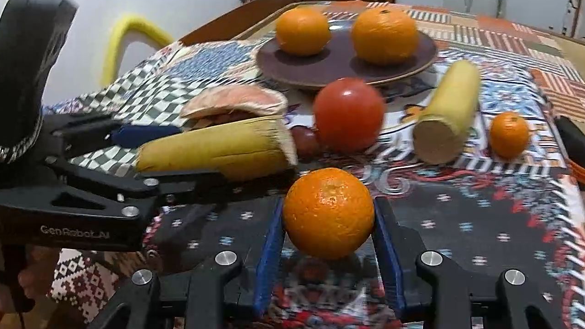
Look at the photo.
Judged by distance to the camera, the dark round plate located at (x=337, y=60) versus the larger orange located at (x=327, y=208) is farther.
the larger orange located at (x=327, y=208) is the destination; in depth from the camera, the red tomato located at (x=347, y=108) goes closer
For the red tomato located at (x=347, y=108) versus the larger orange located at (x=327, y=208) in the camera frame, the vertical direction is up.
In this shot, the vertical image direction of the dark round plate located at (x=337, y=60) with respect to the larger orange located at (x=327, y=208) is up.
